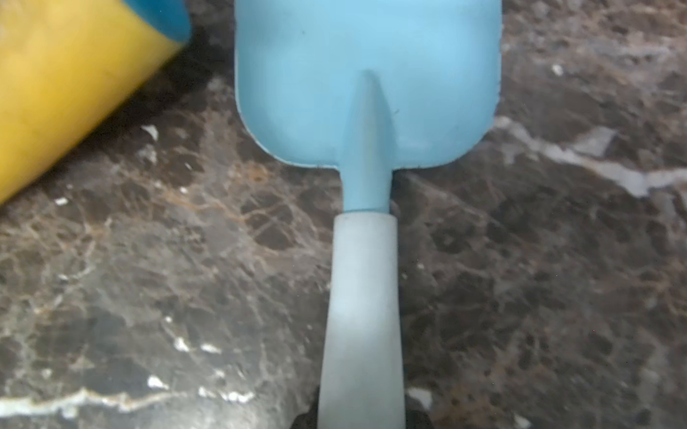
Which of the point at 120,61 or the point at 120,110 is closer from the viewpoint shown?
the point at 120,61

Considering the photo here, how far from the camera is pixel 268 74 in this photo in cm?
10.0

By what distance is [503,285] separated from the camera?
0.098m

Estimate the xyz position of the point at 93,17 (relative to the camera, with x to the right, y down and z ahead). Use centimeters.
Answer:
(-5.4, -4.0, 7.7)

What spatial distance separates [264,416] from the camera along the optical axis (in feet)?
0.320

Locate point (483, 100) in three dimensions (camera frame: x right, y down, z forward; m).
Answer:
(0.040, -0.030, 0.095)

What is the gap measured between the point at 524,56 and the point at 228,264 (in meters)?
0.114

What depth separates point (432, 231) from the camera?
4.02 inches

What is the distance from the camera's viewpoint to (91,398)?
0.102 m

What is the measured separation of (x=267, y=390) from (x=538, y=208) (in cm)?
9.9

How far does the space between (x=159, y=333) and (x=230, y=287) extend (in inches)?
1.02

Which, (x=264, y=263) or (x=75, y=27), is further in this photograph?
(x=264, y=263)

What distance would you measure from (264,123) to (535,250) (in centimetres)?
9.0

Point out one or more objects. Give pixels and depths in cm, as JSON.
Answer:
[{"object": "light-blue trowel", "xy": [367, 54], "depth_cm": 10.1}]

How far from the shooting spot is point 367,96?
0.317ft

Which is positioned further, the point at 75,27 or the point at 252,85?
the point at 252,85

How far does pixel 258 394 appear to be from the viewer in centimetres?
9.9

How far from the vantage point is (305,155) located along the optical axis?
0.326ft
